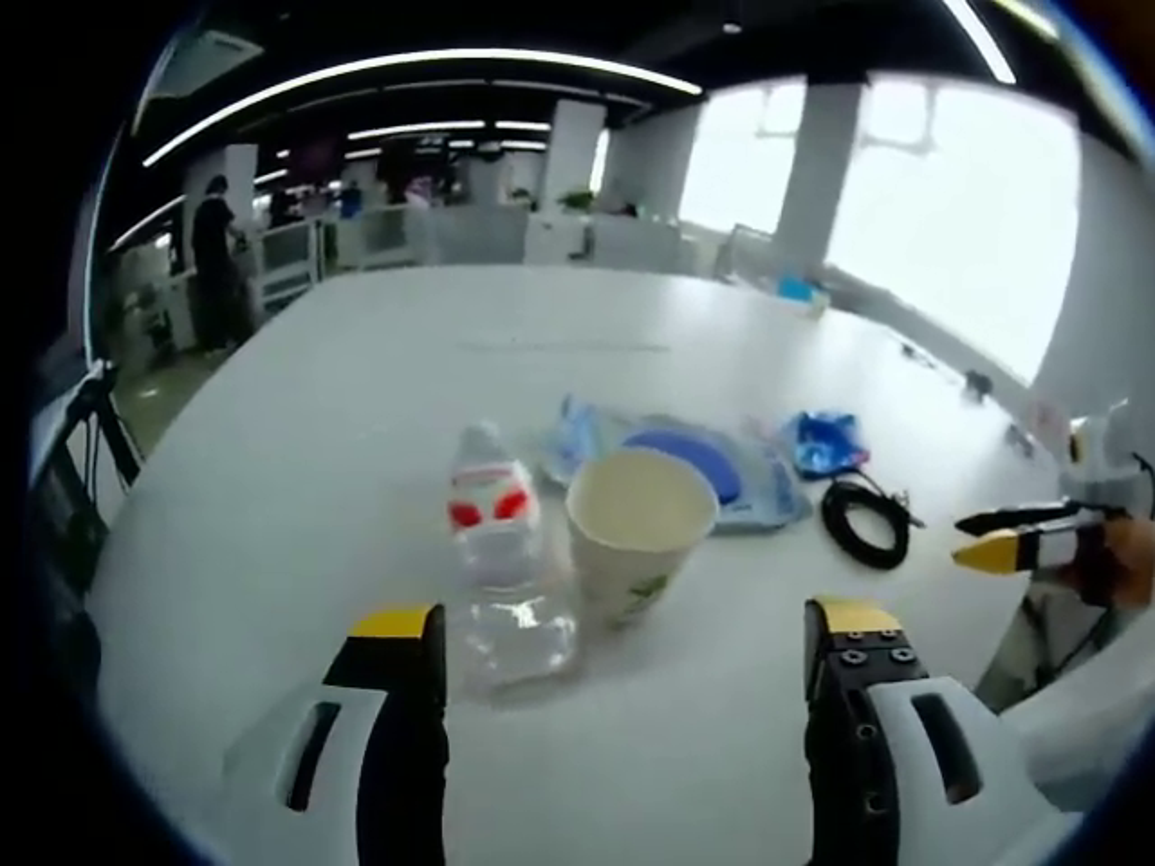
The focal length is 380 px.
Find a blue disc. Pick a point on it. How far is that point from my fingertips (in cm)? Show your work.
Where the fingertips would meet: at (607, 592), depth ≈ 12.4 cm
Blue disc: at (652, 437), depth ≈ 33.7 cm
Forward = object depth - fingertip depth = 33.7 - 12.4 = 21.3 cm
Right of the fingertips ≈ 3.5 cm
Down from the fingertips ≈ -5.7 cm
Distance = √(forward² + right² + down²) = √(21.3² + 3.5² + (-5.7)²) = 22.3 cm
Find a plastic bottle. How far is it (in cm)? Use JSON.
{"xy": [518, 617], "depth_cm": 19.5}
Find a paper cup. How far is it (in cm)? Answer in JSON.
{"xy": [639, 506], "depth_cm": 20.1}
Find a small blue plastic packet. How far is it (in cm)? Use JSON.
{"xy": [755, 482], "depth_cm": 31.4}
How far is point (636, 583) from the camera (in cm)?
17.2
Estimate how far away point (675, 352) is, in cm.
55.4
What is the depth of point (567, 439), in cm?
30.2
